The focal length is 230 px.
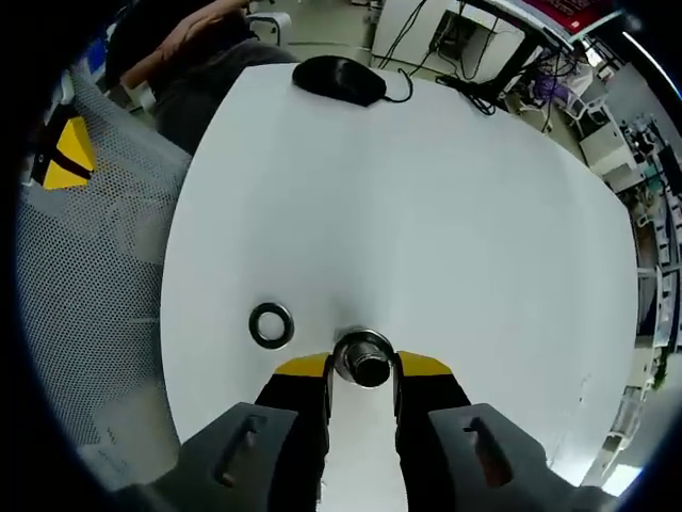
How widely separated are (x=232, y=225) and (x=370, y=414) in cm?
19.4

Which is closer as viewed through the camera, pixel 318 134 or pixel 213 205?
pixel 213 205

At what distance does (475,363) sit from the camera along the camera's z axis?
170mm

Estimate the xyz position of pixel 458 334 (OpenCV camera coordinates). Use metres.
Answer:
(0.091, 0.068, 0.173)

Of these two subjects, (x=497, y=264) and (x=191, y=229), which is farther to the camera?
(x=497, y=264)

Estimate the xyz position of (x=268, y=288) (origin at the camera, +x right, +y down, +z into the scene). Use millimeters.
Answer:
(-66, 25, 164)

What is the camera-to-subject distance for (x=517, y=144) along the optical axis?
0.233 meters

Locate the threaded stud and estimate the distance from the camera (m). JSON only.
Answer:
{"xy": [370, 368], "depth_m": 0.098}

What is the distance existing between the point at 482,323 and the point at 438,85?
1.007ft

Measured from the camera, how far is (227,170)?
177mm

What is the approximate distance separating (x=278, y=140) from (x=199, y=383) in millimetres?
237

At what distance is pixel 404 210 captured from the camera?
188 mm

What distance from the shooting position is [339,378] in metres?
0.156

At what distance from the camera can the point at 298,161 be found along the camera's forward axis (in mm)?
186

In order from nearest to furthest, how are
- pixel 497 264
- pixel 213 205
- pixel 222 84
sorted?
pixel 213 205, pixel 497 264, pixel 222 84

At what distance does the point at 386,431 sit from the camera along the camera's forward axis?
0.495 ft

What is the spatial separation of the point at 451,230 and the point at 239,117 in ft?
0.818

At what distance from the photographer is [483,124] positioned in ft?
0.752
